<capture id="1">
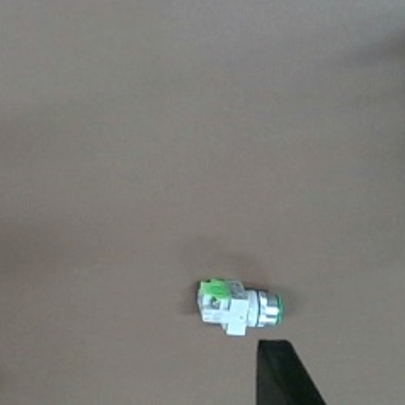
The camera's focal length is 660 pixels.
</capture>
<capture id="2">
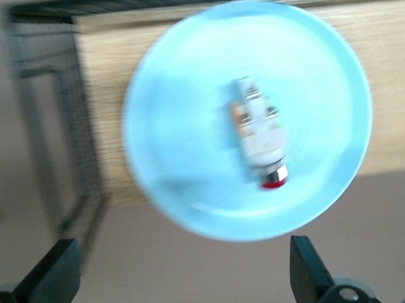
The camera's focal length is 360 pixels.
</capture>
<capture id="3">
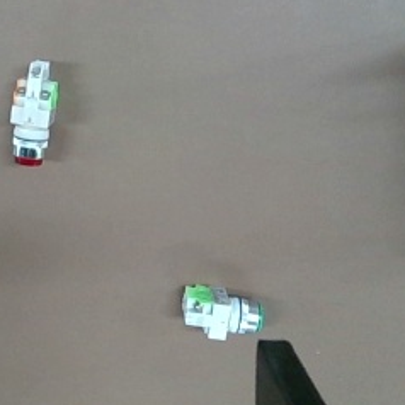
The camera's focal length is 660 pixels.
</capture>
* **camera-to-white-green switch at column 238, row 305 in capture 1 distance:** 505 mm
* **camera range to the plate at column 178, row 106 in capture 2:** 273 mm
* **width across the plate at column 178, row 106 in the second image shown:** 190 mm
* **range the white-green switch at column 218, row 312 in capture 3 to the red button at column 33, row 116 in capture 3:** 213 mm
